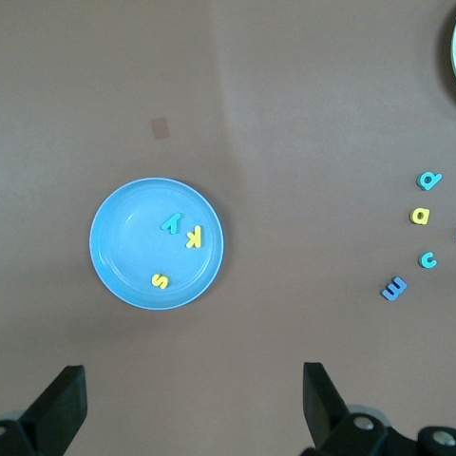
wrist-cam end effector alignment to the blue plate seen at [139, 242] - left: 11.3 cm; up: 1.1 cm
remaining fingertip advance to the blue plate seen at [139, 242] - 40.1 cm
